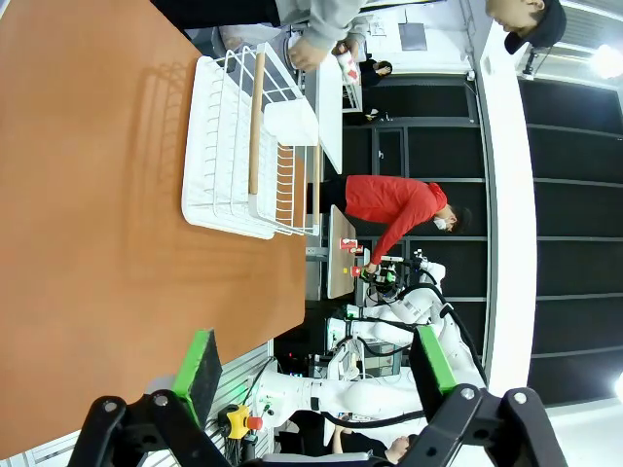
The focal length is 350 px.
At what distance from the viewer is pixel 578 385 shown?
3629mm

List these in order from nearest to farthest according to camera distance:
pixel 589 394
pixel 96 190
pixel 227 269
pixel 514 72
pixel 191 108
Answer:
1. pixel 96 190
2. pixel 191 108
3. pixel 227 269
4. pixel 589 394
5. pixel 514 72

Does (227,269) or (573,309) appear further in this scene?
(573,309)

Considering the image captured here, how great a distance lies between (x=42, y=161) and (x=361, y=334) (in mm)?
2147

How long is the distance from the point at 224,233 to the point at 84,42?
450mm

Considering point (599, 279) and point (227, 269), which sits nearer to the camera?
point (227, 269)

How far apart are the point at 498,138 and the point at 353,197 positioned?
3.074 metres

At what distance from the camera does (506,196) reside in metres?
4.240

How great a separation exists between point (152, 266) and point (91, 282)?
120 millimetres

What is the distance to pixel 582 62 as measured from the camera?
362.2 centimetres

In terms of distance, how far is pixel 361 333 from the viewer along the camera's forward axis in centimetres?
222.3

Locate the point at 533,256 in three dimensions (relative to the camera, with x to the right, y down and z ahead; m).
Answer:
(2.959, 0.234, 4.049)

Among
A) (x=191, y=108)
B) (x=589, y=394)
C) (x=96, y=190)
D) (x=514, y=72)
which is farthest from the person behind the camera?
(x=514, y=72)

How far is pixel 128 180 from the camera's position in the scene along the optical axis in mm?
419

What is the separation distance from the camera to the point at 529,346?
12.933ft

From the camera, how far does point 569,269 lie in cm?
386.6

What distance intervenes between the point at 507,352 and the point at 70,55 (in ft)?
16.503

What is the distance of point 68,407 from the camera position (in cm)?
28.9

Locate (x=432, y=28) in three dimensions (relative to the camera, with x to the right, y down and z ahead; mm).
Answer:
(1878, -3243, 4564)

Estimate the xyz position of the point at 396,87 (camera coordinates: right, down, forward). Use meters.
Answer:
(1.419, -2.514, 5.380)

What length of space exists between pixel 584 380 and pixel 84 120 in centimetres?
567.3

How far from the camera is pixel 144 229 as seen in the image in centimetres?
45.4

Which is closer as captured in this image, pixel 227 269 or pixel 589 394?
pixel 227 269
